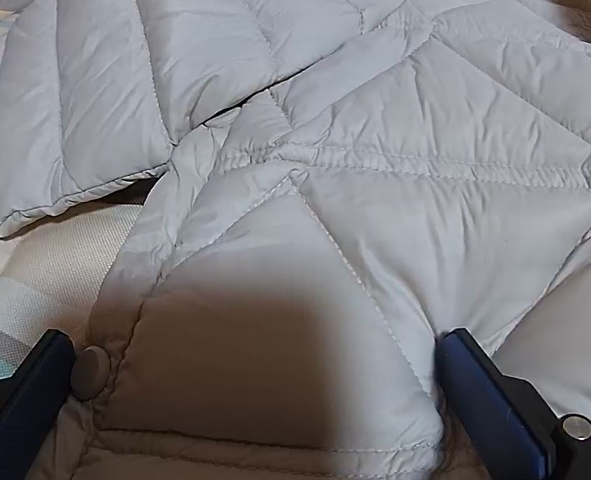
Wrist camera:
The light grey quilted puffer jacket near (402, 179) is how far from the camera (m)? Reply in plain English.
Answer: Close to 0.122 m.
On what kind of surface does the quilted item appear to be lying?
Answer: It appears to be lying on a pale surface with a woven, fabric-like texture.
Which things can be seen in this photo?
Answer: A light grey quilted garment with a round button, a pale woven fabric beneath it, and two dark gripper fingers are in view.
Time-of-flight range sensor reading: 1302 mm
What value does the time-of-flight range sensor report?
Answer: 1302 mm.
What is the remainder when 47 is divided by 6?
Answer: The remainder when 47 is divided by 6 is 5.
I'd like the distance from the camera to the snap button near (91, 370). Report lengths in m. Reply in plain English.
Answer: Close to 0.102 m.
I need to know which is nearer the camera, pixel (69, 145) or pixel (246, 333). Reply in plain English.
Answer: Pixel (246, 333) is closer.
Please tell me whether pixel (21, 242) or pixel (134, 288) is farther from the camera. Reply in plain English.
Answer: Pixel (21, 242), I'd say.
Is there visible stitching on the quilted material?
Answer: Yes, there is.
